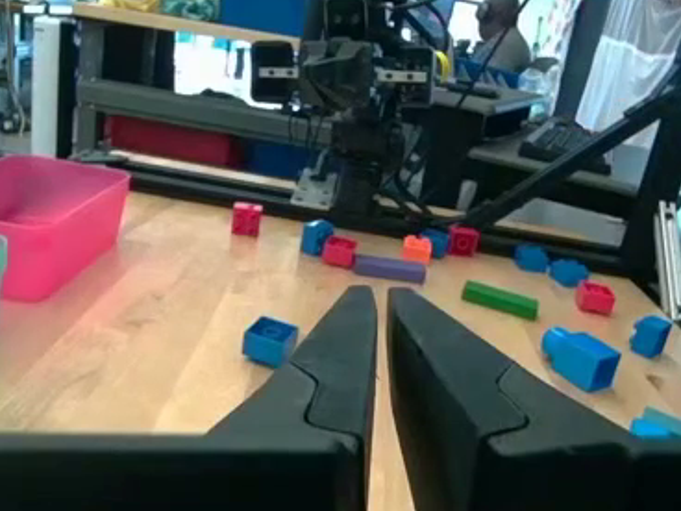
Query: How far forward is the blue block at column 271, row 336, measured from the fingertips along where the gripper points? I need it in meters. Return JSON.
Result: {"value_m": 0.291}
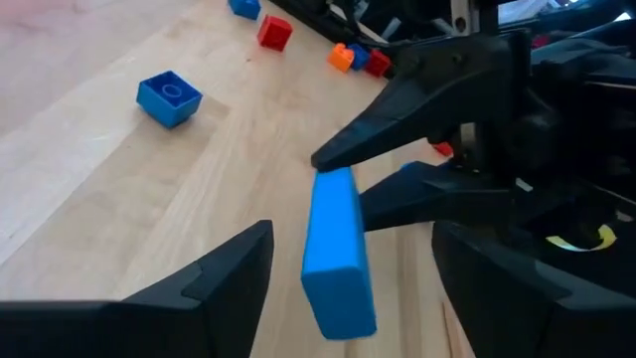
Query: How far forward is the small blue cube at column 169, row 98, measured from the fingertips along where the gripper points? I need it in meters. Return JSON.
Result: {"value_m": 0.147}
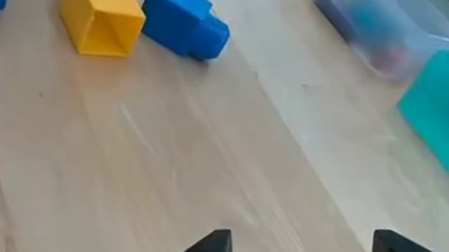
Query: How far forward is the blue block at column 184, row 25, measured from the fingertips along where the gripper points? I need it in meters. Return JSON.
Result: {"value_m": 0.197}
